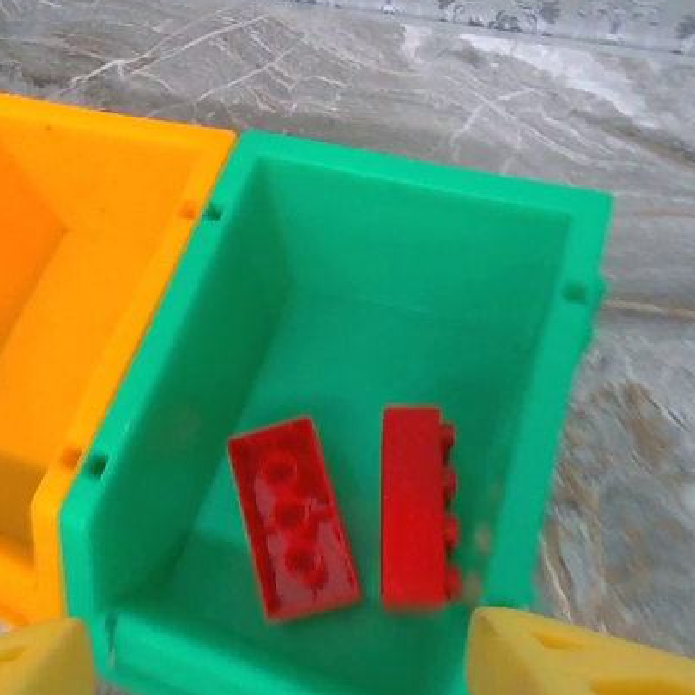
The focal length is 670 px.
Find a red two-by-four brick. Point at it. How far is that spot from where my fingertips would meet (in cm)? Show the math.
Where the fingertips would meet: at (279, 645), depth ≈ 9.3 cm
Red two-by-four brick: at (301, 555), depth ≈ 22.3 cm
Ahead = object depth − fingertip depth = 22.3 − 9.3 = 13.0 cm
Right of the fingertips ≈ 0.9 cm
Down from the fingertips ≈ 1.9 cm
Total distance = √(ahead² + right² + down²) = √(13.0² + 0.9² + 1.9²) = 13.2 cm
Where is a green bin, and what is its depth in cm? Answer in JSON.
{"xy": [350, 280], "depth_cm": 26.1}
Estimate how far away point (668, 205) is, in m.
0.272
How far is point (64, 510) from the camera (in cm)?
18.6
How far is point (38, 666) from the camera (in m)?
0.075
